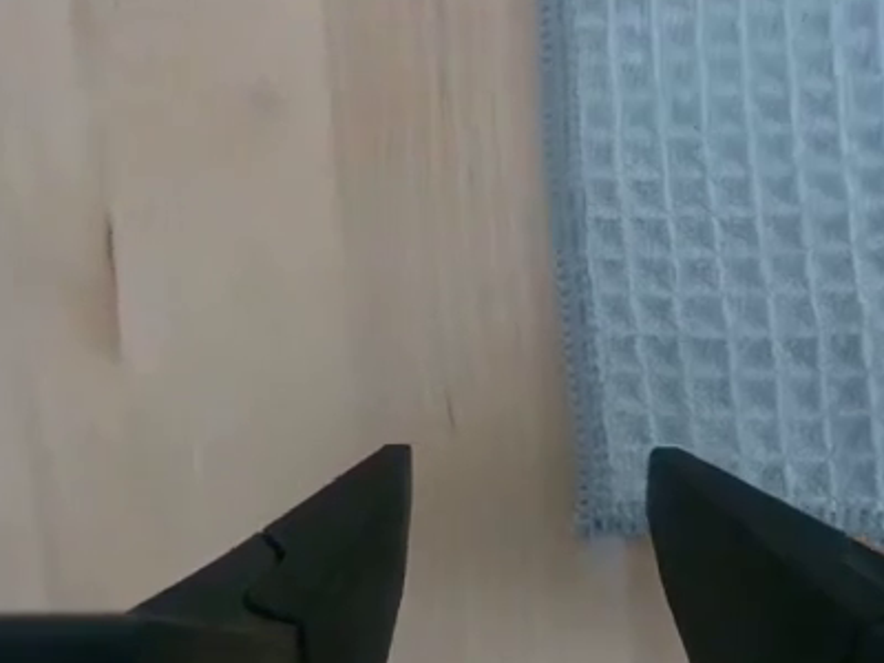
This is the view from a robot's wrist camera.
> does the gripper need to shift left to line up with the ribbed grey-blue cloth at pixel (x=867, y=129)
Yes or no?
No
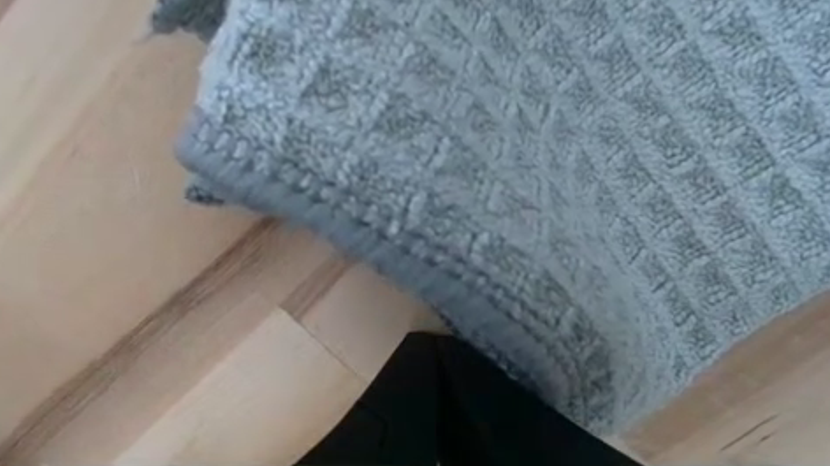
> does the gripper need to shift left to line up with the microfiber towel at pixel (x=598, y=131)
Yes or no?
No
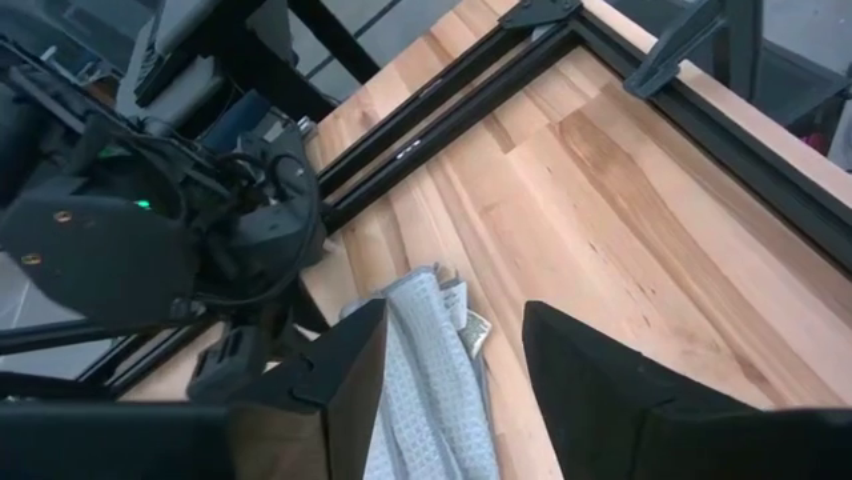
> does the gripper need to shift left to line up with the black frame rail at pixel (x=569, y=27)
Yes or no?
No
